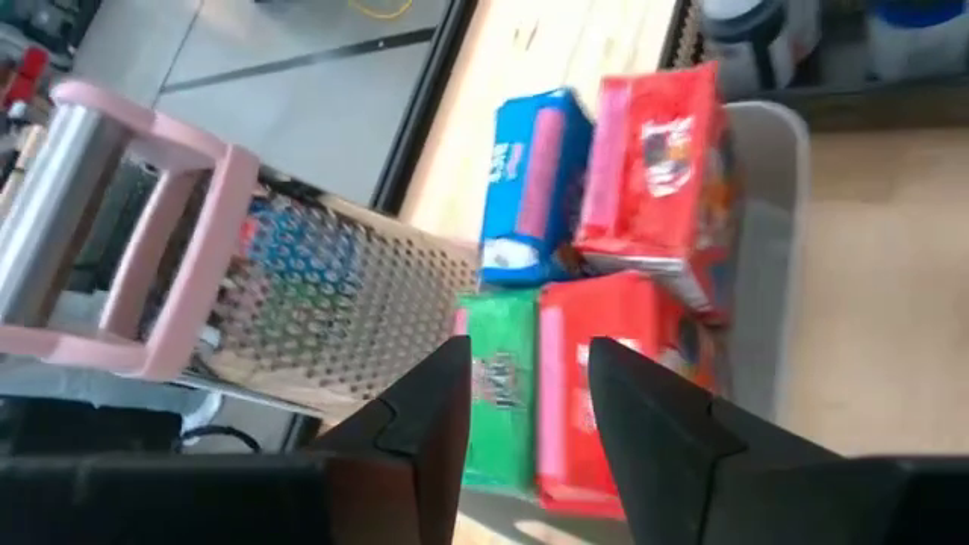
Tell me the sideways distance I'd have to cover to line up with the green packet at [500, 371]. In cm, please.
Left: 0.6cm.
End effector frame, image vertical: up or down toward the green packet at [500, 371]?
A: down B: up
A
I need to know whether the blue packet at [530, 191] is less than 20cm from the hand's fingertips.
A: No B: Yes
B
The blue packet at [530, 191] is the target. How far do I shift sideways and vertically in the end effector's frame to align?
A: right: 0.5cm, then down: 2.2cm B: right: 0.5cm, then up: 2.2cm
B
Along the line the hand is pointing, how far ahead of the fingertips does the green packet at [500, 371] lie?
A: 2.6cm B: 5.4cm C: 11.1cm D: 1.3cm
B
